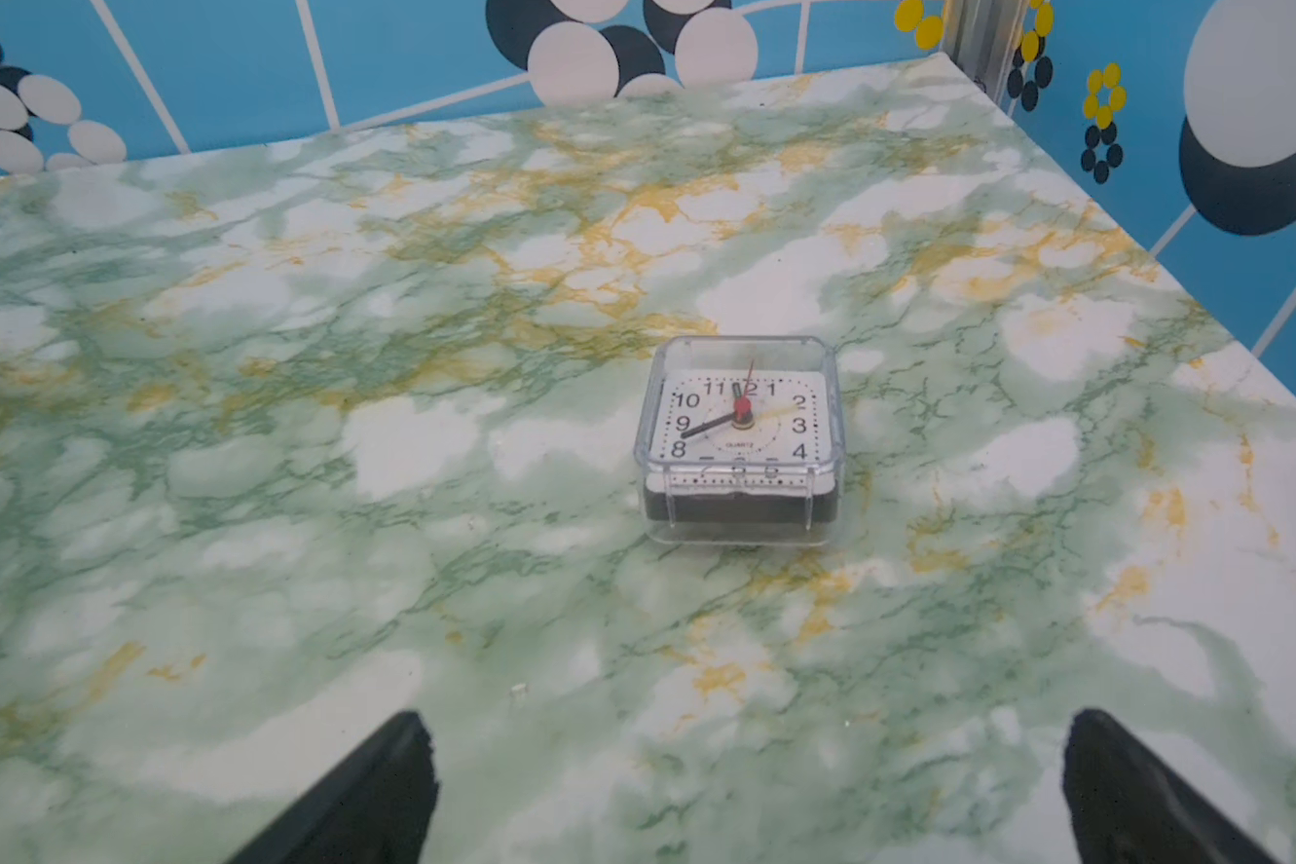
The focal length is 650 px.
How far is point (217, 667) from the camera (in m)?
0.17
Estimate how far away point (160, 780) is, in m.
0.16
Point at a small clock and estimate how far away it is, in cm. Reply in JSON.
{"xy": [742, 406], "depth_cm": 19.5}
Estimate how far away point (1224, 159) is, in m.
0.31
